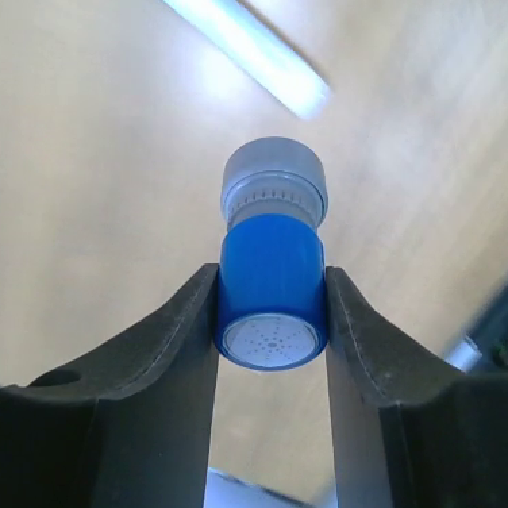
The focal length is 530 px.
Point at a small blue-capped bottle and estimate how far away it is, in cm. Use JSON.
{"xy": [272, 297], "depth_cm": 11.9}
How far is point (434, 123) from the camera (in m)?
0.289
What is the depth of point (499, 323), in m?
0.347
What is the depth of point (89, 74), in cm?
29.5
